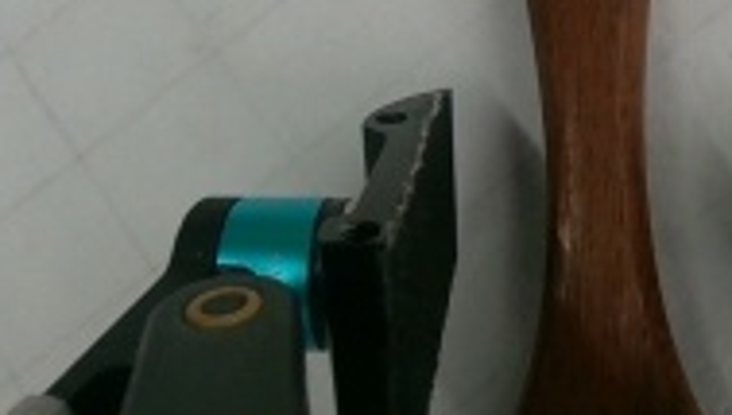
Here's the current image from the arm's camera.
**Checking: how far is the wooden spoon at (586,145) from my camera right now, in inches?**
3.3

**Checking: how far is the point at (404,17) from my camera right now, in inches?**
4.5

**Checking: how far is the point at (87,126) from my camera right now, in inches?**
5.0

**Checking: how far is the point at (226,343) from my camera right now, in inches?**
2.6

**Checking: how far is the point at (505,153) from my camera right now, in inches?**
4.4

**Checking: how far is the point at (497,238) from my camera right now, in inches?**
4.4

